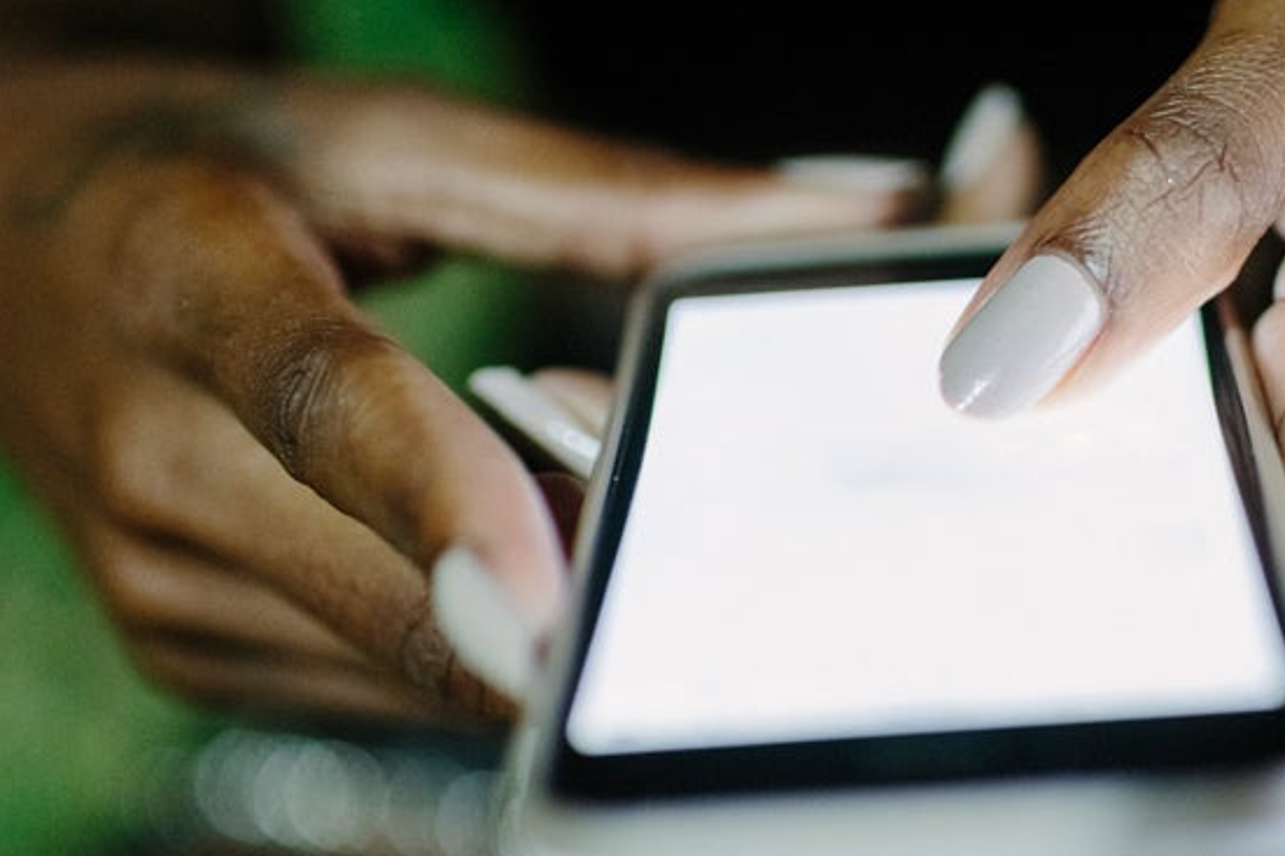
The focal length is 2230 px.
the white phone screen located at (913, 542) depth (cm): 22.9
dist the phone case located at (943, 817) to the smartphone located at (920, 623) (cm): 2.7
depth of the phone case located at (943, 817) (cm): 19.7
